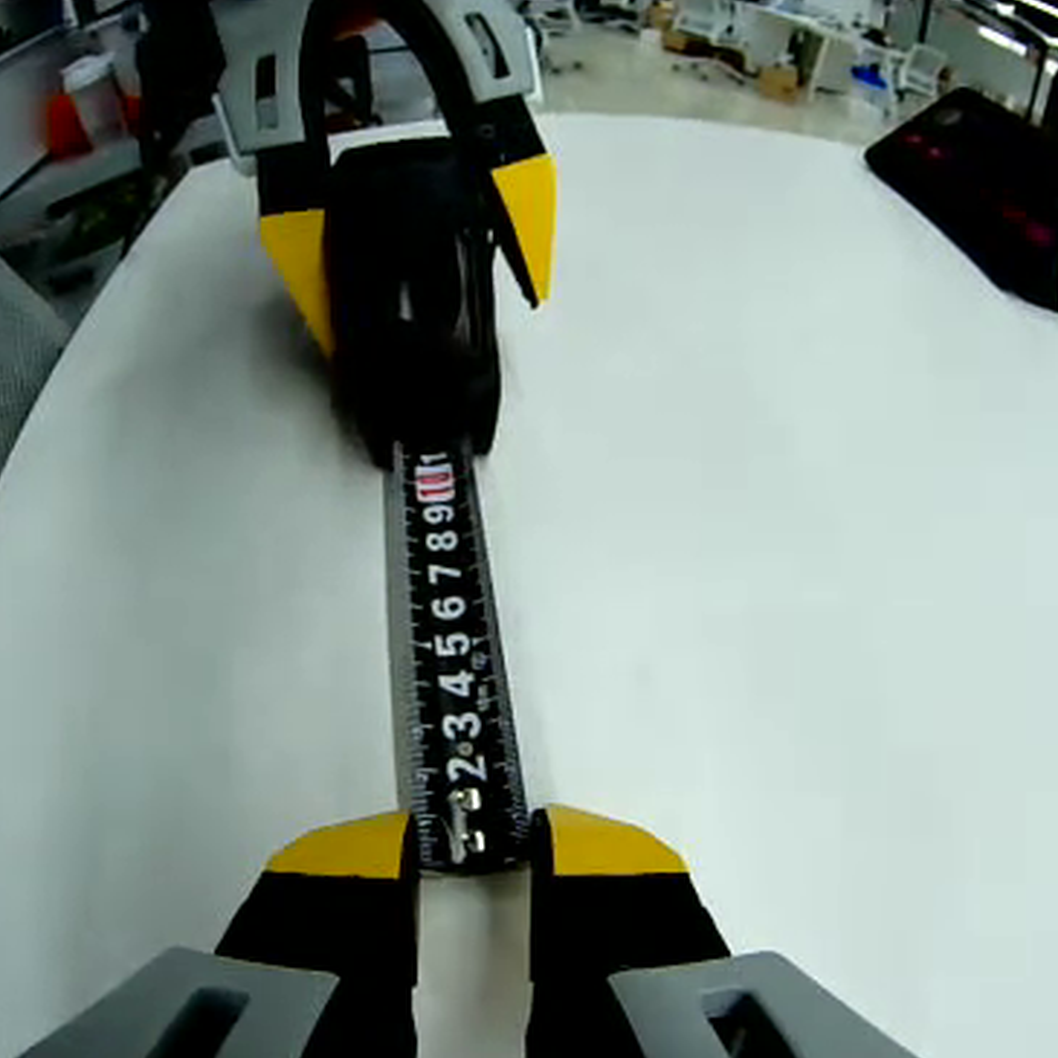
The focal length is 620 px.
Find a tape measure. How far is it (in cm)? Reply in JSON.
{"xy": [459, 757], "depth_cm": 12.2}
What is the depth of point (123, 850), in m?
0.116
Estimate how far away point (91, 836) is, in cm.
11.8
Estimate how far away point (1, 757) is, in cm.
12.7
